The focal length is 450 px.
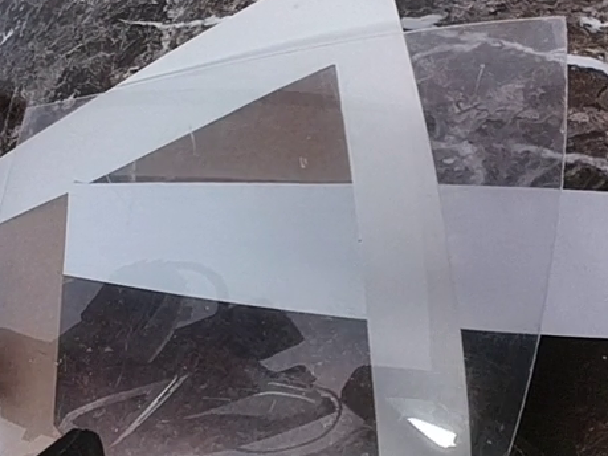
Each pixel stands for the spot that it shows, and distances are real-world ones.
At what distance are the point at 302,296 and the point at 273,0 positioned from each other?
5.73 inches

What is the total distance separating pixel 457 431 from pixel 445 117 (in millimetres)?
113

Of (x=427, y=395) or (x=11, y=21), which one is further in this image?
(x=11, y=21)

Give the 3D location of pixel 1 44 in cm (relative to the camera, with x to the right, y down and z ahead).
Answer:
(-26.8, -16.5, 32.0)

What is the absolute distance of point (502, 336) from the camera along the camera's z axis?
5.49 inches

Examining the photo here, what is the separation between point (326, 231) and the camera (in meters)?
0.170

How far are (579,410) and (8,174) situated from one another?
1.117ft

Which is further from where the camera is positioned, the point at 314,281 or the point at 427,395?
the point at 314,281

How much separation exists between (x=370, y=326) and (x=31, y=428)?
206mm

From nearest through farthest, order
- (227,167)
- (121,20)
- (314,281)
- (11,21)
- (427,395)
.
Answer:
(427,395) → (314,281) → (227,167) → (121,20) → (11,21)

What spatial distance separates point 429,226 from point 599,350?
7.5 cm

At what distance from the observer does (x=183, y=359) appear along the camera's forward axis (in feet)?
0.596

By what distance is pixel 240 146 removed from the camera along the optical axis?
0.633 ft

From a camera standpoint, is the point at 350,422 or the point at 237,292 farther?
the point at 237,292

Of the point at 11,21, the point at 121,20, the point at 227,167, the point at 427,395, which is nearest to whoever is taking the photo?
the point at 427,395

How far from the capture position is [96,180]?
0.737ft

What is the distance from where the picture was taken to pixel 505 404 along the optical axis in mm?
134

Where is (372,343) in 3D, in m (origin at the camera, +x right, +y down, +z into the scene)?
(0.024, 0.040, 0.154)

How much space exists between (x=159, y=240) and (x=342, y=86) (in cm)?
10.5

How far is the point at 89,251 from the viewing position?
216 mm

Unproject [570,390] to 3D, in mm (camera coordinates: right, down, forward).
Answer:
(89, 54, 127)

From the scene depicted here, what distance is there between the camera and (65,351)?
0.689ft

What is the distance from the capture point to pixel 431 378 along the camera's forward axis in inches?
5.69
